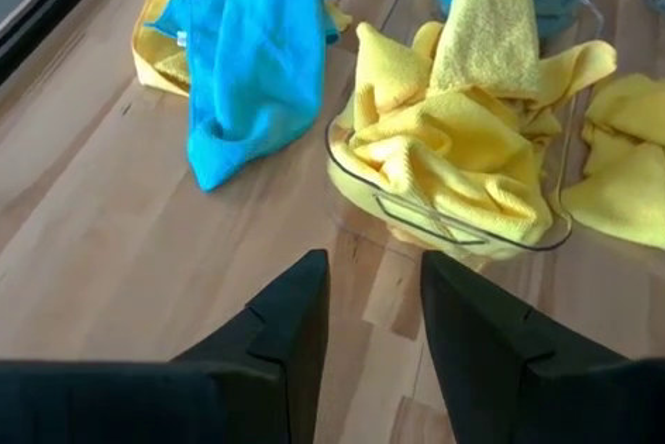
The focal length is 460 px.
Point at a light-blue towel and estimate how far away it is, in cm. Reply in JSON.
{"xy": [245, 7], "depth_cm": 40.9}
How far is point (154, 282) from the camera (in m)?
0.34
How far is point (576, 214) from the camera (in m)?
0.41
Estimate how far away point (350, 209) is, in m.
0.39
